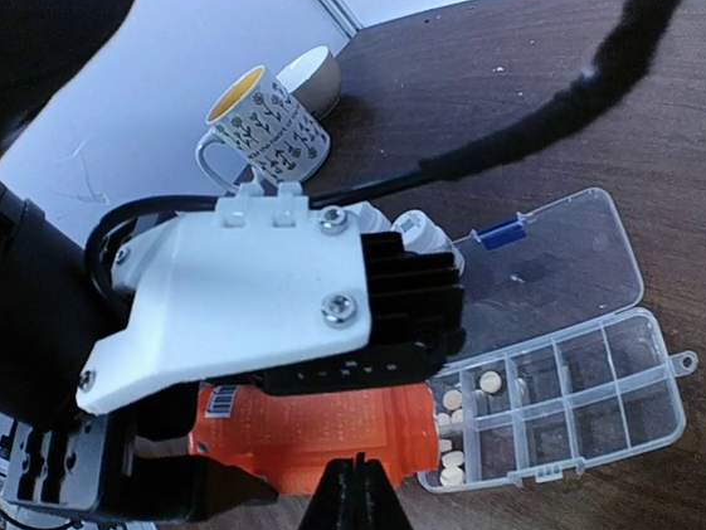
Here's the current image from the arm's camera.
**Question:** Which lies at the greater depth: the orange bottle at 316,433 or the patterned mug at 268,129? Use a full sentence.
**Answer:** Of the orange bottle at 316,433 and the patterned mug at 268,129, the one sitting further away is the patterned mug.

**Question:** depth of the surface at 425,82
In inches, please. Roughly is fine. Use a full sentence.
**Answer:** Looking through the camera, the surface at 425,82 is about 17 inches away.

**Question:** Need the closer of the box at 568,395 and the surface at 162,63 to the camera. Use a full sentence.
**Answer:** In this photo, of the box at 568,395 and the surface at 162,63, the one closer to the camera is the box at 568,395.

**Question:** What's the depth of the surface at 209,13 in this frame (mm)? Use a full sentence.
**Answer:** From the lens, the surface at 209,13 is about 569 millimetres away.

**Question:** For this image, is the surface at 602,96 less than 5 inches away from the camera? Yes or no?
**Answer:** No.

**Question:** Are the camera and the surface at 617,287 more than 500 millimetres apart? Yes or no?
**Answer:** No.

